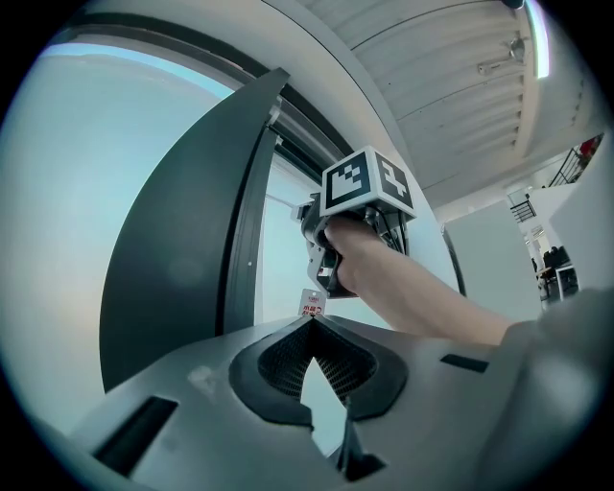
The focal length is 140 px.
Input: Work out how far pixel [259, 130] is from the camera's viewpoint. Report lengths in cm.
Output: 18
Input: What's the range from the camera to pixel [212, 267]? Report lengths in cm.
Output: 10
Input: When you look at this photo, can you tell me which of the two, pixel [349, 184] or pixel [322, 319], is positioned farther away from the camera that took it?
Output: pixel [349, 184]
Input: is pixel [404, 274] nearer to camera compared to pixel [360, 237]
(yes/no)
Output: yes
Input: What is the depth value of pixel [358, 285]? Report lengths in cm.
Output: 14
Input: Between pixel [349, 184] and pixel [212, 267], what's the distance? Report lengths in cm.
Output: 14
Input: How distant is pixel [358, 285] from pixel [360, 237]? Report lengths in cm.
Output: 5
